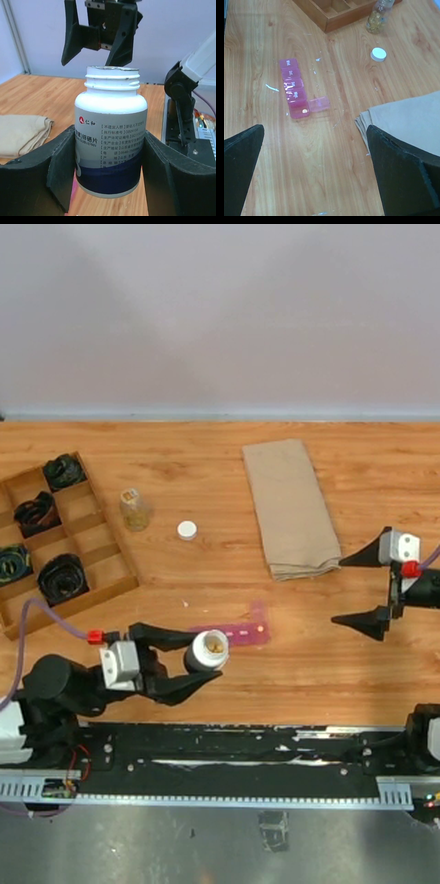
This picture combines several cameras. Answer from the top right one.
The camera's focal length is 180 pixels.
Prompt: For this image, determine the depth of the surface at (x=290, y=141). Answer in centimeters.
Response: 33.1 cm

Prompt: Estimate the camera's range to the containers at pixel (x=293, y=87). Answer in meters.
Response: 0.360 m

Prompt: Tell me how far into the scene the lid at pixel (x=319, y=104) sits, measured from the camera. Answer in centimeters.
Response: 35.4 cm

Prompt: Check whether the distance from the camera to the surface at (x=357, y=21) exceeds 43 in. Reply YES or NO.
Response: NO

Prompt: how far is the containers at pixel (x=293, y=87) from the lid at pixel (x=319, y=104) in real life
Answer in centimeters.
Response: 6.5 cm

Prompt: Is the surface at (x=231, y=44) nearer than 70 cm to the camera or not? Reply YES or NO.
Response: YES

